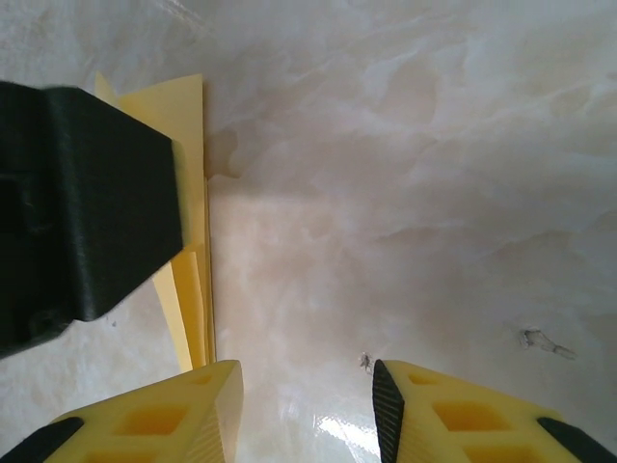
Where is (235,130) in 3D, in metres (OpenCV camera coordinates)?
(-0.036, -0.052, 0.188)

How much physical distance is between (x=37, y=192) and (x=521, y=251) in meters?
0.13

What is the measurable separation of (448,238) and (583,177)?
0.04 meters

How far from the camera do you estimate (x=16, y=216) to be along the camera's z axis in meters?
0.09

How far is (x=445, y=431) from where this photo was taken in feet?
0.20

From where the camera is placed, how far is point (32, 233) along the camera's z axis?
9.0 cm

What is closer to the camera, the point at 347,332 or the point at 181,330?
the point at 347,332

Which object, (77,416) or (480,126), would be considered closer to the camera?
(77,416)

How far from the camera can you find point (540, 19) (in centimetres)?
11.2

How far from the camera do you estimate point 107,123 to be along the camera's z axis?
9.9 centimetres

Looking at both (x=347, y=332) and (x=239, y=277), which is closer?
(x=347, y=332)

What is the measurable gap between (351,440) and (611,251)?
3.99 inches

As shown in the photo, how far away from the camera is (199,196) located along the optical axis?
190 mm

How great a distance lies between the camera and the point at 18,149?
8.6 centimetres

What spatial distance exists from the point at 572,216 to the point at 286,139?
11.1cm

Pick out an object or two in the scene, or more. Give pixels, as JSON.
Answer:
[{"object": "plane", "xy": [188, 174]}]

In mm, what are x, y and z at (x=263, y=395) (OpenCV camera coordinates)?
(-19, 68, 161)

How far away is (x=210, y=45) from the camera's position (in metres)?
0.21
